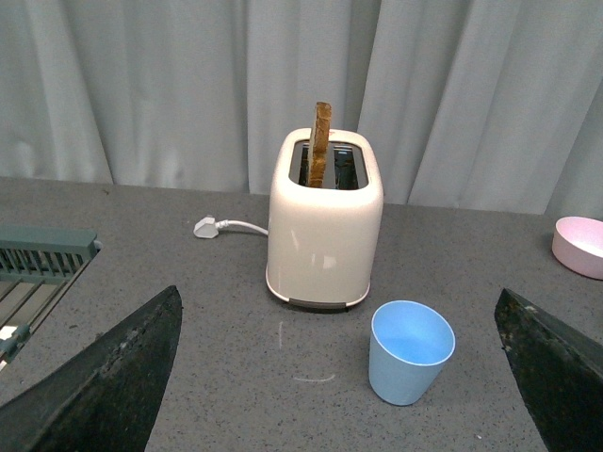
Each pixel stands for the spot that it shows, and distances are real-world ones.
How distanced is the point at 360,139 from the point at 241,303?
27.7 centimetres

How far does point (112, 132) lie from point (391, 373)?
0.64 metres

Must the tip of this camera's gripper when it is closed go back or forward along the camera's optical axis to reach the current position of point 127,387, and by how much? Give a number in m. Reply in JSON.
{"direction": "back", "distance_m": 0.028}

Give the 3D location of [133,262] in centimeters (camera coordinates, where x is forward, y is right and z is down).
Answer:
(54.3, -24.3, 4.5)

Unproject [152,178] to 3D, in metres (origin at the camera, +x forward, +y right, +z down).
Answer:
(0.744, -0.295, -0.105)

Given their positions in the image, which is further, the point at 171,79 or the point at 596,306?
the point at 171,79

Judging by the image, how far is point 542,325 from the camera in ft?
0.27

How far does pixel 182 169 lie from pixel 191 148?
53mm

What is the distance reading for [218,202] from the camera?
69.6 centimetres

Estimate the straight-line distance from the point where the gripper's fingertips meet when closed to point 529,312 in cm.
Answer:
4.7

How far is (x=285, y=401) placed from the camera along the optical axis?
0.38m

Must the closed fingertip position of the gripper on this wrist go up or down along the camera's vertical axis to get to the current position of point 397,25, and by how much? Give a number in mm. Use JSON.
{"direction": "up", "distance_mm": 326}

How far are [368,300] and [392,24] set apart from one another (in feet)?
1.32

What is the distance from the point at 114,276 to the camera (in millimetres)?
516

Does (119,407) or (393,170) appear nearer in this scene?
(119,407)

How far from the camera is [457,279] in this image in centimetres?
54.9

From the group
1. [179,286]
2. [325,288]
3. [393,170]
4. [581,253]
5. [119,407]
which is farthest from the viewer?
[393,170]

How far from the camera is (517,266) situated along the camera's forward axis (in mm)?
583

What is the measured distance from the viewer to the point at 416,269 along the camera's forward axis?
563 millimetres

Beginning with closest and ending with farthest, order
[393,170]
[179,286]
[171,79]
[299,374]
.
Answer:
[299,374] → [179,286] → [171,79] → [393,170]

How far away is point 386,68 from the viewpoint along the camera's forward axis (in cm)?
58.4

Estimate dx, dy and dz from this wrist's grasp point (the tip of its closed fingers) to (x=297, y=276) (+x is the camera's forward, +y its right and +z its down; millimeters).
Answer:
(341, -13, 31)

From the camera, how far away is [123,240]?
1.925 ft

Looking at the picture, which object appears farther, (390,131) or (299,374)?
(390,131)

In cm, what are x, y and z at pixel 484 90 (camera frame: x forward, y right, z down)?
(58.8, 29.0, -22.2)

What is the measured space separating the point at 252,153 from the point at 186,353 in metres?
0.39

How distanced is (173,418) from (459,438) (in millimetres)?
273
